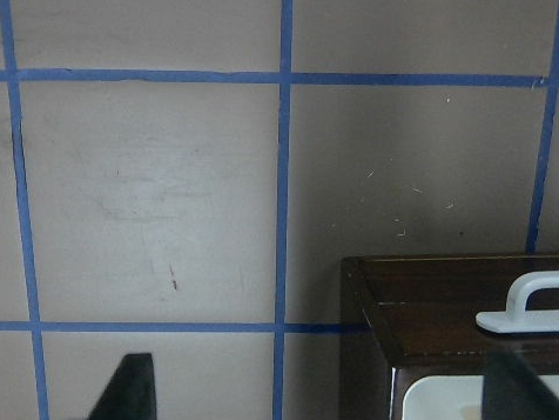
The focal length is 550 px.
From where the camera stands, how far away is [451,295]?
42.0 centimetres

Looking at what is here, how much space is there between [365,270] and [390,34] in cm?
20.6

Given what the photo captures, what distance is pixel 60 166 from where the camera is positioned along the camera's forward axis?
50.0 cm

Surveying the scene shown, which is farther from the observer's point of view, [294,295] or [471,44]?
[294,295]

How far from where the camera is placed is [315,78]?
48.7cm

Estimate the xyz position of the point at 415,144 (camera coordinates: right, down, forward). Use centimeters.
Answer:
(12.3, -6.0, 50.1)

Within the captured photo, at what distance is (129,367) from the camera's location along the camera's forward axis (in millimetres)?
132

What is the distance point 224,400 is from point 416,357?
28.5cm

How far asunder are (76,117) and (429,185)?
1.067ft

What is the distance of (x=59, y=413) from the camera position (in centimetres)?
55.4

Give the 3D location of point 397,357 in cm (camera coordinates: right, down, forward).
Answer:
(7.1, 8.9, 33.0)

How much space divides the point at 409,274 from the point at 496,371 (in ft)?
1.120

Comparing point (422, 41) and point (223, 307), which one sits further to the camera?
point (223, 307)

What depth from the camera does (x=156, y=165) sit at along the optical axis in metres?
0.501

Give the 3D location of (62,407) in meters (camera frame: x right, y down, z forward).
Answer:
(-0.220, 0.201, 0.553)

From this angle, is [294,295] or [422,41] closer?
[422,41]

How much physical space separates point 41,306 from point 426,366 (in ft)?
1.247

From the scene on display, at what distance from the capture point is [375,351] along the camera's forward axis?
0.360 meters

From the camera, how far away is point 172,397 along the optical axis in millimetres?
552

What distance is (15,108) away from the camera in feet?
1.600

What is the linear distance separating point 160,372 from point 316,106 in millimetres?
301
